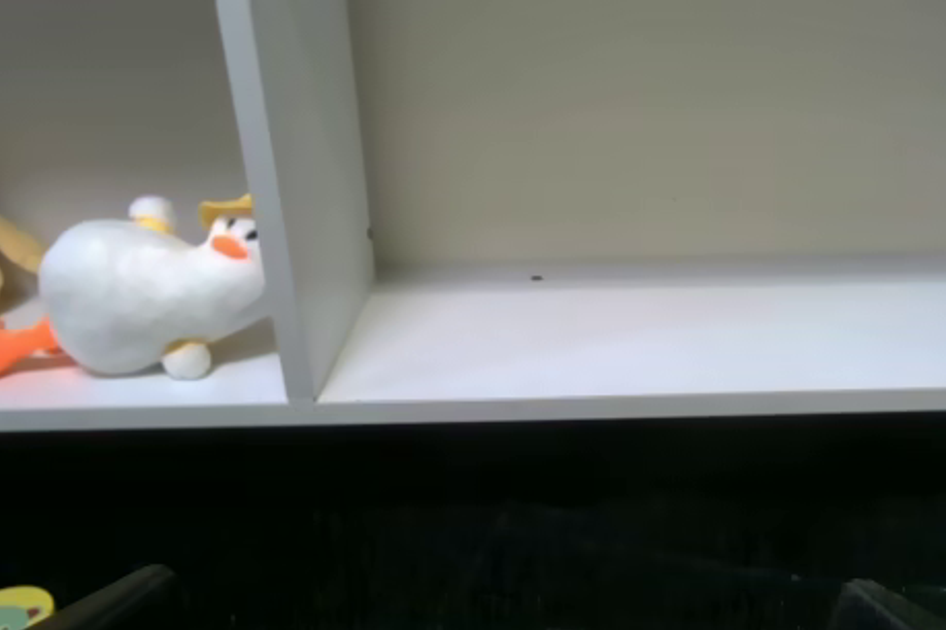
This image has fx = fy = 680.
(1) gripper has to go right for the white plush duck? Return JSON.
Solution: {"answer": false}
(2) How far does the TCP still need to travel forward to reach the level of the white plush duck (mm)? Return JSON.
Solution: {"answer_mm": 222}
